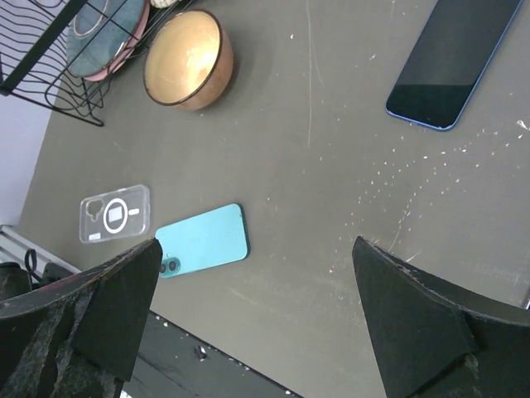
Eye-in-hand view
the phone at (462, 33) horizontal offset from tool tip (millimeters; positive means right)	197
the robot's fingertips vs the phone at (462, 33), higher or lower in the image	lower
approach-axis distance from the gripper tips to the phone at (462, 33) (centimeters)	24
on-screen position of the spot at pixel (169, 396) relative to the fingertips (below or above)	below
